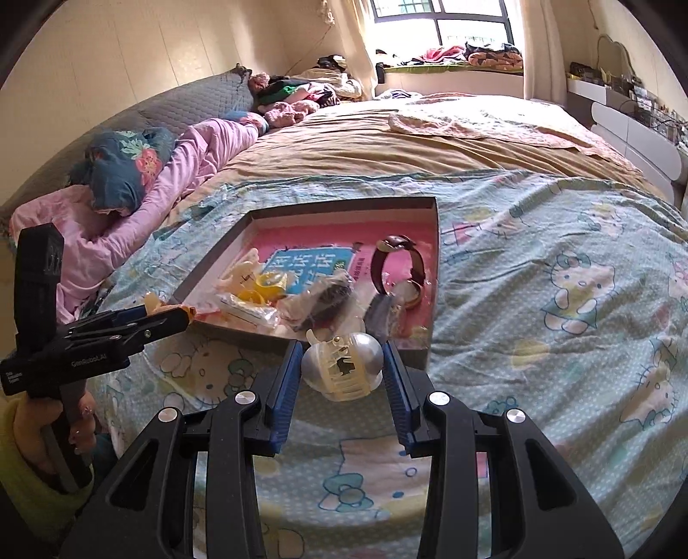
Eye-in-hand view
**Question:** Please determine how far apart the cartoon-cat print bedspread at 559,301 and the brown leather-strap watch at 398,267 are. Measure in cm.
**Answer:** About 17.8 cm

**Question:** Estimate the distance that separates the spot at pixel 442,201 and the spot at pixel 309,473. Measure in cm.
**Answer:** About 37.2 cm

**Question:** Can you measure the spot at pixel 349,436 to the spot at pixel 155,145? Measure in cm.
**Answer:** About 90.6 cm

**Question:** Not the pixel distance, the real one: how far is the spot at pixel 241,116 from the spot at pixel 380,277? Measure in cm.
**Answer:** About 139.6 cm

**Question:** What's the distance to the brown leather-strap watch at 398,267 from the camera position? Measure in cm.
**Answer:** About 28.2 cm

